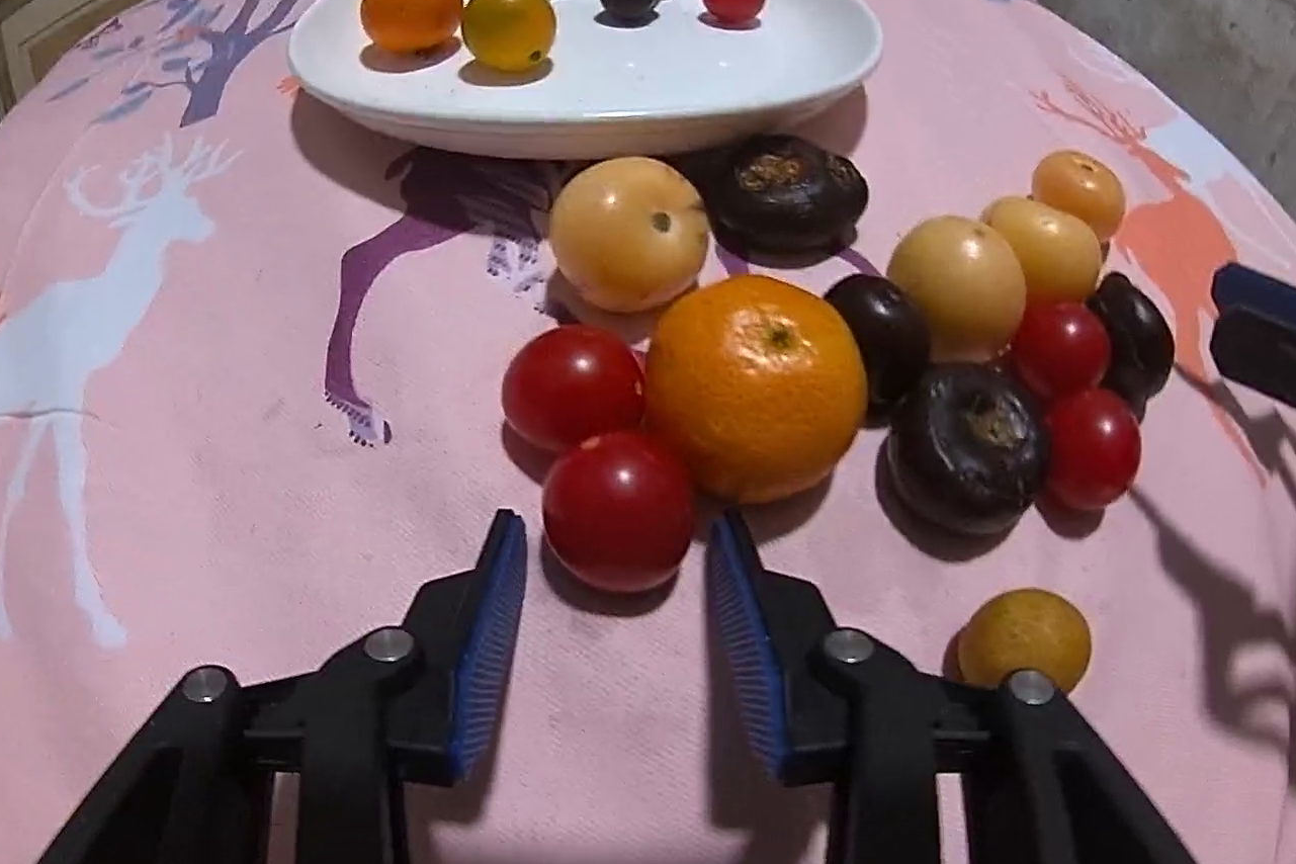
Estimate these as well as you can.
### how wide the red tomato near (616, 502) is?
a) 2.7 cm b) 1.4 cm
a

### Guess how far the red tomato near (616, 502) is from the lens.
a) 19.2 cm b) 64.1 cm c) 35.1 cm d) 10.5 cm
d

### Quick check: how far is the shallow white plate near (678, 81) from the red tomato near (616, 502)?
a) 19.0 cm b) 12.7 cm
a

